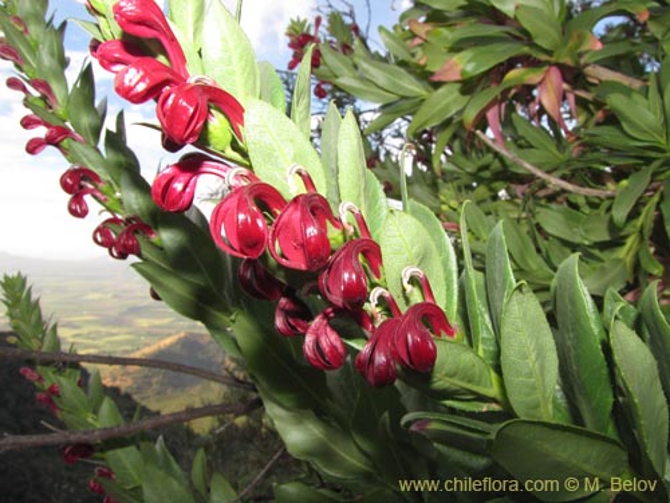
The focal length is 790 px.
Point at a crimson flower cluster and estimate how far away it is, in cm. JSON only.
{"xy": [318, 262], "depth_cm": 21.2}
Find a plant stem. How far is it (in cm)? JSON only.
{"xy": [543, 173], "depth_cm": 50.2}
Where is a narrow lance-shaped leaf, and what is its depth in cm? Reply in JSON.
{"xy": [582, 349], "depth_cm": 23.2}
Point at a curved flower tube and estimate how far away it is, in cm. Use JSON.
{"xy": [196, 110], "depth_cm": 20.6}
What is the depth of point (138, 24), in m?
0.216
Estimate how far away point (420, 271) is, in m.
0.223
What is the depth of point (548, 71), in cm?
52.0
